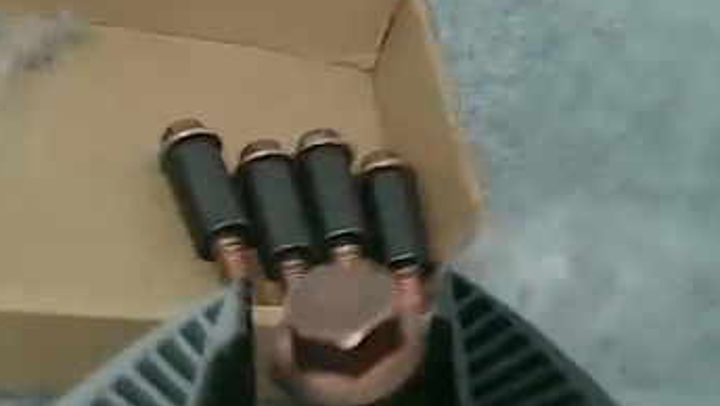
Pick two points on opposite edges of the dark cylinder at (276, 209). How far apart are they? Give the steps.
Real size ≈ 1.7 cm
Opposite edges: (250, 216), (301, 203)
Apparent size = √((301 − 250)² + (216 − 203)²) = 53 px
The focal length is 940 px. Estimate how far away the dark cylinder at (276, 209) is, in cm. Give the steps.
Depth = focal length × real size / apparent size = 940 × 1.7 / 53 = 30.2 cm
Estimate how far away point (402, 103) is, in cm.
35.9
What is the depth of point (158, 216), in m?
0.313
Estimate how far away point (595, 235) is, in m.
0.365
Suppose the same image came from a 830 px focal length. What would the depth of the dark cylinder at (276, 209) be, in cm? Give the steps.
Depth = focal length × real size / apparent size = 830 × 1.7 / 53 = 26.6 cm
